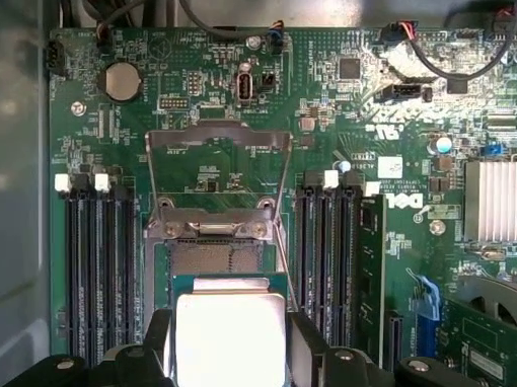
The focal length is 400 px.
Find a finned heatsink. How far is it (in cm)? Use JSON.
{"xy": [496, 200], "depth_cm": 20.5}
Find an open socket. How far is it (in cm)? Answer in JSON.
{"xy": [220, 253], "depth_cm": 21.4}
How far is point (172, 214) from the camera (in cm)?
21.6
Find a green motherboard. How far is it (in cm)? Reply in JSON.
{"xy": [180, 93], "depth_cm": 21.8}
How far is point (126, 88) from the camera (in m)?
0.21
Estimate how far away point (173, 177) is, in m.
0.22
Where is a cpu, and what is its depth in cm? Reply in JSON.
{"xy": [230, 344], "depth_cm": 13.5}
